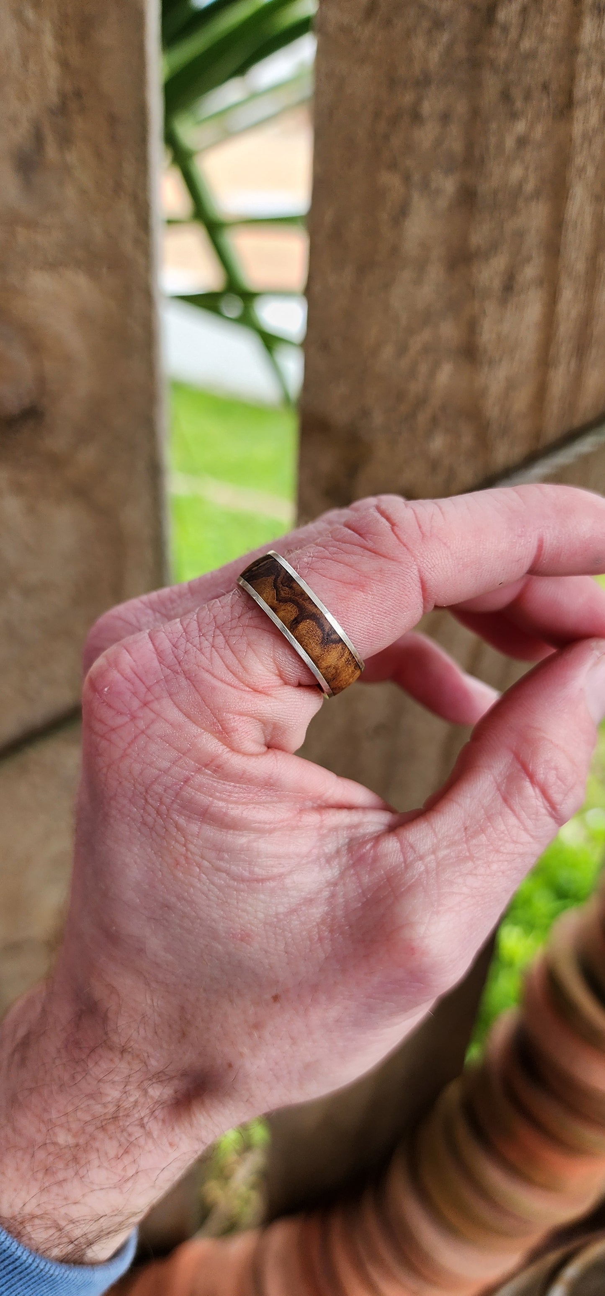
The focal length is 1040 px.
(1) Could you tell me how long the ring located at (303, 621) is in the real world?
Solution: About 21 millimeters.
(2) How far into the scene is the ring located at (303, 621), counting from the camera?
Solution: About 139 millimeters.
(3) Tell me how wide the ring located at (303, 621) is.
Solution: About 6 millimeters.
